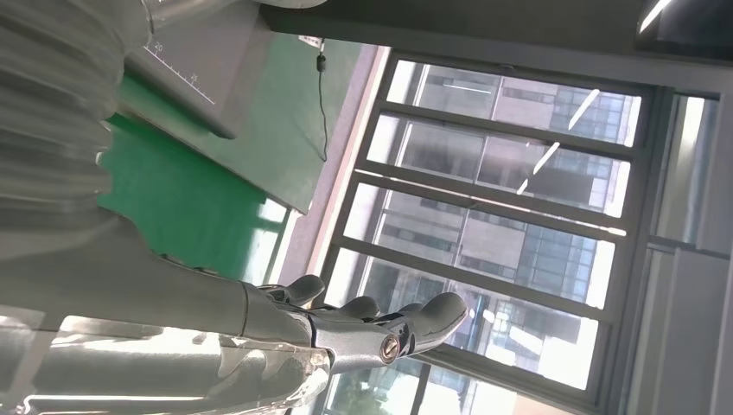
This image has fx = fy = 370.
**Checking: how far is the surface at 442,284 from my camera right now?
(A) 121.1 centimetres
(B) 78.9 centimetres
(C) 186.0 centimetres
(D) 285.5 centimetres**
D

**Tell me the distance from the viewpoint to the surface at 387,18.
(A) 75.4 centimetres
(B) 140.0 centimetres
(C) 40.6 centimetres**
C

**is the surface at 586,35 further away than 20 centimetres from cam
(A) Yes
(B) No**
A

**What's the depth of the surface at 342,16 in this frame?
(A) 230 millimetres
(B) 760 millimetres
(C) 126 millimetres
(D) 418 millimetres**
D

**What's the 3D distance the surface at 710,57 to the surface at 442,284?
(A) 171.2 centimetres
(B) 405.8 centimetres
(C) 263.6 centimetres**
C

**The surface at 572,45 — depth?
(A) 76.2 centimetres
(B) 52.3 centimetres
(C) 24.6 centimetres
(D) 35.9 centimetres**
D

